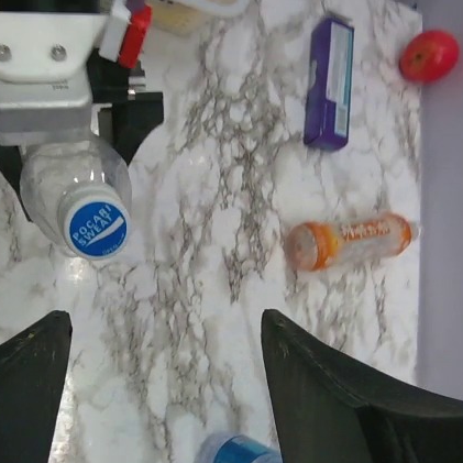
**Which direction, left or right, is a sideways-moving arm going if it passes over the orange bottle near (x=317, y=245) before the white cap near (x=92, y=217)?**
left

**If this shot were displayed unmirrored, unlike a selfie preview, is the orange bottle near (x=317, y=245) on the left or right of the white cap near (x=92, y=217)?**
right

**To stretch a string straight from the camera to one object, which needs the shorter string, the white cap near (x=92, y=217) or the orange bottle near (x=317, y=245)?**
the white cap

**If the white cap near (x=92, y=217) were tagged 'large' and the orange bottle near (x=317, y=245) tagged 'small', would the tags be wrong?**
yes

